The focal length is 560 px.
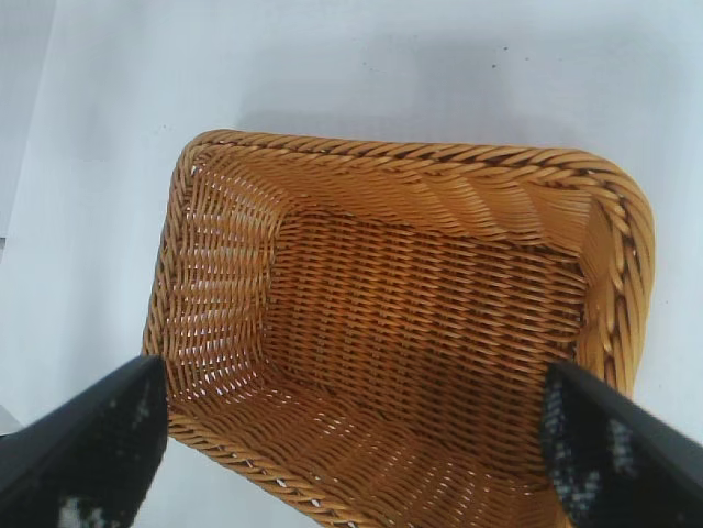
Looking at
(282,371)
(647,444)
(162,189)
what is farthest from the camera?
(162,189)

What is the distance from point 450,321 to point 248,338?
151 mm

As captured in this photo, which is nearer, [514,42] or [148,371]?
[148,371]

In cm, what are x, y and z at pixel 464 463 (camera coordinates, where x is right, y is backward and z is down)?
(5.9, -30.9, 11.6)

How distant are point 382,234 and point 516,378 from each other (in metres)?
0.118

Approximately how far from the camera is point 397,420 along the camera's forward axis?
0.336 m

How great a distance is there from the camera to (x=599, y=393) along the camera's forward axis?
0.103 m

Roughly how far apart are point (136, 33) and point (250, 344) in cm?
34.9

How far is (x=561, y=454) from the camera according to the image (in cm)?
11.2

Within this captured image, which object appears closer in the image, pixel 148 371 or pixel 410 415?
pixel 148 371

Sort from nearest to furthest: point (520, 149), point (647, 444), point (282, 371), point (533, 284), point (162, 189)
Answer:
point (647, 444)
point (520, 149)
point (533, 284)
point (282, 371)
point (162, 189)

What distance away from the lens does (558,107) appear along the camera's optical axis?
31.5cm

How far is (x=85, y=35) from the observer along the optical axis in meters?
0.610

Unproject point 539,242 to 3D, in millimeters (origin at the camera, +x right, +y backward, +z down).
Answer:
(98, -300, -4)

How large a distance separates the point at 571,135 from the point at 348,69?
0.167m

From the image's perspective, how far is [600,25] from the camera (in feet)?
1.015

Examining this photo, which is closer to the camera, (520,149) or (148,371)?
(148,371)

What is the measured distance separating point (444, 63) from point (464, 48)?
0.048 feet

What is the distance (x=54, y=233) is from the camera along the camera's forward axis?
1.916ft

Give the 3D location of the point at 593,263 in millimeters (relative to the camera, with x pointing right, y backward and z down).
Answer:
(109, -260, 6)

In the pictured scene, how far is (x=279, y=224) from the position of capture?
1.321 feet

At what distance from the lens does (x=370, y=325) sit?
0.353m

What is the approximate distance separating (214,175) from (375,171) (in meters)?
0.123
